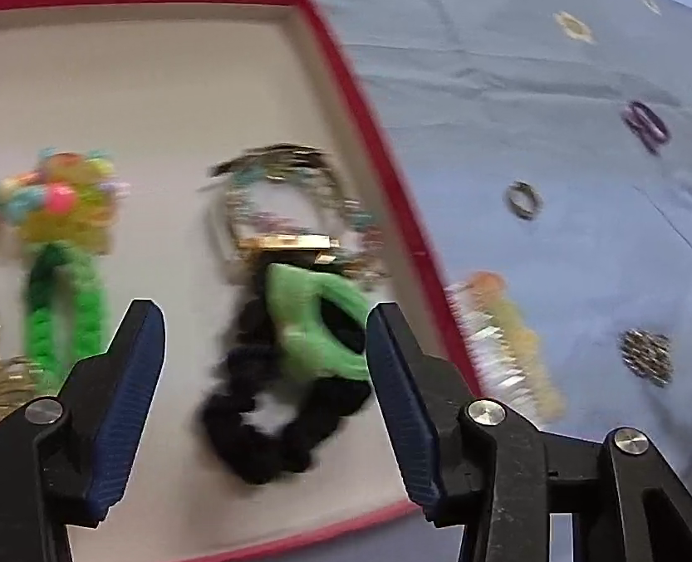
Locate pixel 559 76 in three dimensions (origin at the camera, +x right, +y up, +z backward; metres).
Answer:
(0.189, 0.164, -0.389)

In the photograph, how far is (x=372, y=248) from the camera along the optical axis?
245 millimetres

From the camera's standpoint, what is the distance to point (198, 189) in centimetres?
22.8

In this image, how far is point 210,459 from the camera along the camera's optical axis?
18.2 centimetres

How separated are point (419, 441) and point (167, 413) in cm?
12.8

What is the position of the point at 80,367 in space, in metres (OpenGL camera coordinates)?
(-0.049, -0.018, -0.087)

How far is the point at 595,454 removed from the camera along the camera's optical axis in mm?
82

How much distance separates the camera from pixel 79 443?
7.1 centimetres

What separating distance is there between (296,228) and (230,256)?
1.36 inches

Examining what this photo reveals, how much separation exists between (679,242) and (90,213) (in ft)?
1.351

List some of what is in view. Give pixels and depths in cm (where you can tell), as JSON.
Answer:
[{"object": "comb", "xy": [504, 344], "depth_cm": 24.7}, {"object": "bead clip", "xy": [56, 203], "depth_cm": 16.9}, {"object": "ring", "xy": [523, 201]}, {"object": "watch", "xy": [280, 212], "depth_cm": 23.8}, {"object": "red-rimmed tray", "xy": [345, 87], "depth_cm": 26.3}, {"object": "green braided band", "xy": [64, 311]}]

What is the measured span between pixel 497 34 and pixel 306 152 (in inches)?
9.70

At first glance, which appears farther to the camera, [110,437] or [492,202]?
[492,202]

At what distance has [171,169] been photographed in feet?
0.745

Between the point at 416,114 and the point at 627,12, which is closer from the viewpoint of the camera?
the point at 416,114

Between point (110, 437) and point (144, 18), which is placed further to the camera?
point (144, 18)

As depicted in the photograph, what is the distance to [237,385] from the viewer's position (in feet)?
0.594

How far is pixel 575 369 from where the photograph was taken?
26.6 centimetres
